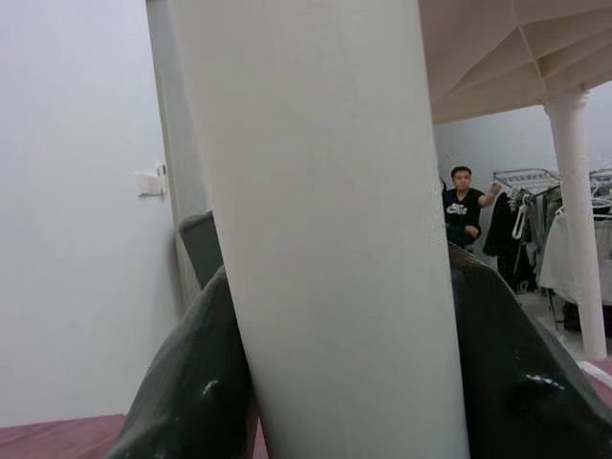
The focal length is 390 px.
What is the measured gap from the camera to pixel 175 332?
0.07m

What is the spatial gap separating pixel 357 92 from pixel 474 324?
0.04 metres

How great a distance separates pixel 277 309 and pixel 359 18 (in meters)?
0.04

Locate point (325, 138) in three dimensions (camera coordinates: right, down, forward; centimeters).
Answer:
(0.2, -1.3, 5.4)

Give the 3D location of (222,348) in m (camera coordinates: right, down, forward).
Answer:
(-0.014, 0.019, 0.061)

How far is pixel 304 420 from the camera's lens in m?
0.06

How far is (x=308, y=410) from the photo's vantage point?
60 mm

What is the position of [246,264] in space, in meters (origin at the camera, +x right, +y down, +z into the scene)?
(-0.010, 0.006, 0.060)

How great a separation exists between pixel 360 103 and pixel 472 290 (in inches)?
1.44

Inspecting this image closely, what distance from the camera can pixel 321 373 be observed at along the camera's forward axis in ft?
0.19

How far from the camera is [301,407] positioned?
61mm

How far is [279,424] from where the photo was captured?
0.210 ft

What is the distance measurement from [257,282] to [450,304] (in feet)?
0.10

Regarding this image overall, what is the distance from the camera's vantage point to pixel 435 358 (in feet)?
0.19

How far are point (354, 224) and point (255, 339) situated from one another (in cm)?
2.4

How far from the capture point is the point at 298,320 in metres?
0.06

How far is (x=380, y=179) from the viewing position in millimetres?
56

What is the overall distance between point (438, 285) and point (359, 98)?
0.100 feet
